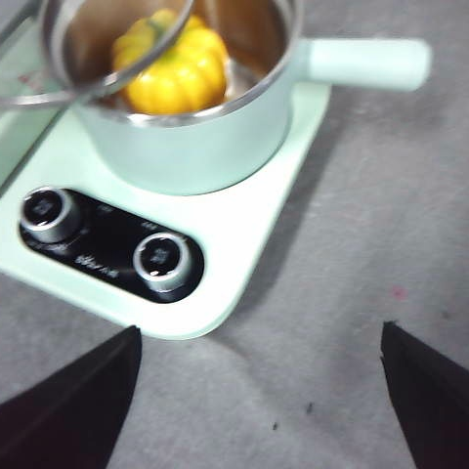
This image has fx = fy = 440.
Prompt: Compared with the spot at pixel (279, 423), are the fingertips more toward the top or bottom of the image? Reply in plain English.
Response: The fingertips are closer to the top edge than the spot at pixel (279, 423).

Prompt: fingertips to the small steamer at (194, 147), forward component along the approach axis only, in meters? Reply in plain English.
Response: In the pointing direction, the distance still to close between the jaws and the small steamer at (194, 147) is 0.157 m.

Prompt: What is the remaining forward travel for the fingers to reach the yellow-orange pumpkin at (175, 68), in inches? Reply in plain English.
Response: The forward offset of the yellow-orange pumpkin at (175, 68) from the gripper's fingertips along the approach axis is 8.4 in.

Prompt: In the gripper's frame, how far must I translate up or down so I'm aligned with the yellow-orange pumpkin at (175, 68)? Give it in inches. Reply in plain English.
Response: The gripper's vertical error to the yellow-orange pumpkin at (175, 68), expressed in its own frame, is 2.7 in up.

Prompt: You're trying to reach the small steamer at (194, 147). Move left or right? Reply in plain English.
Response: To bring the tool in line with the small steamer at (194, 147), nudge it left.

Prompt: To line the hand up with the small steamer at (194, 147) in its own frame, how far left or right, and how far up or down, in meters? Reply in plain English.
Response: In the end effector's frame, pointing the fingers straight at the small steamer at (194, 147) calls for a shift of 0.039 m to the left and 0.025 m up.

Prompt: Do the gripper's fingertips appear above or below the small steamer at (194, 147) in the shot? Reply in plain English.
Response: The gripper's fingertips appear below the small steamer at (194, 147) in the shot.

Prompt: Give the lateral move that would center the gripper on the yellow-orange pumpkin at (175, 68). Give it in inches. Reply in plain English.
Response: The sideways correction needed to align the end effector with the yellow-orange pumpkin at (175, 68) is 2.3 in to the left.

